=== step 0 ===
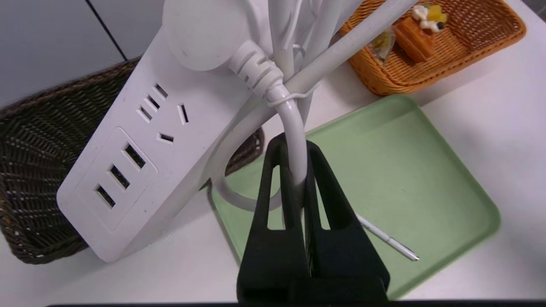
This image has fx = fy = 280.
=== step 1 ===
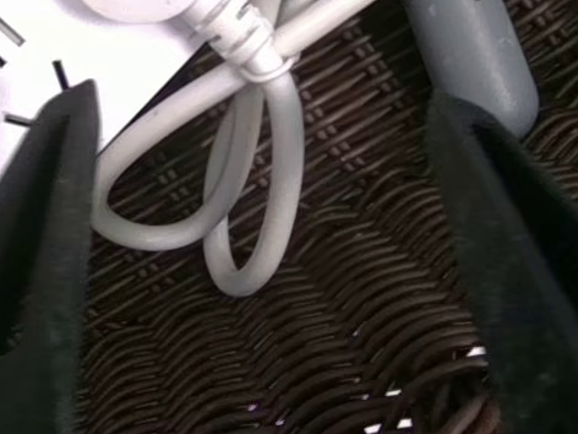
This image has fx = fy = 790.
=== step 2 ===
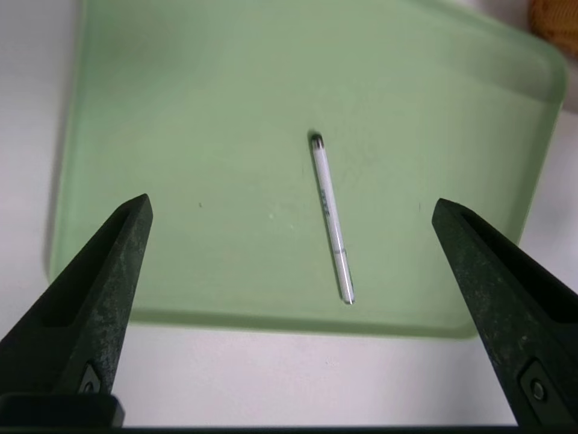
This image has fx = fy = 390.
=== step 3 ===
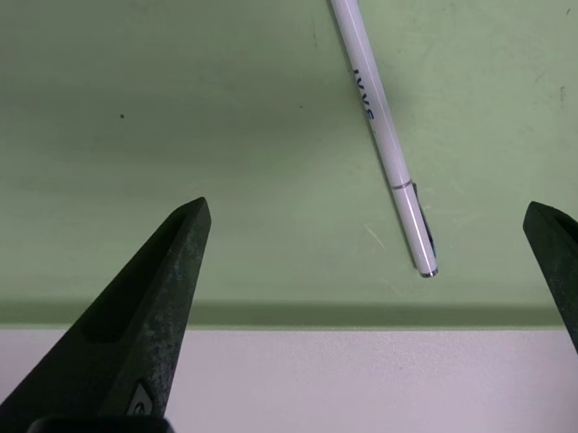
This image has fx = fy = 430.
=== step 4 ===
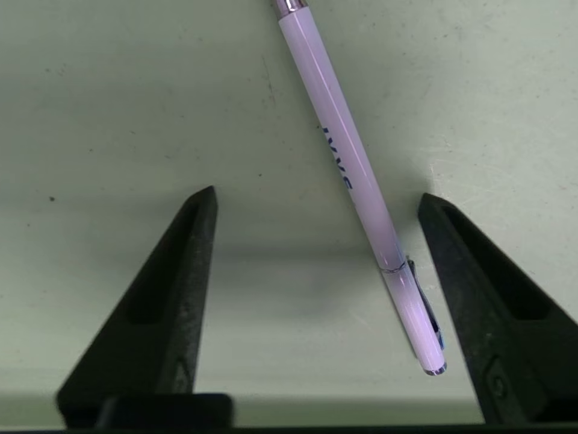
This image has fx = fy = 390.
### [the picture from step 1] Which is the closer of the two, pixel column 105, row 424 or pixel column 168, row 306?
pixel column 105, row 424

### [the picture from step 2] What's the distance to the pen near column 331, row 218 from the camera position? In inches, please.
12.0 in

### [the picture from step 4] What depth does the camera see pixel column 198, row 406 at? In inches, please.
2.4 in

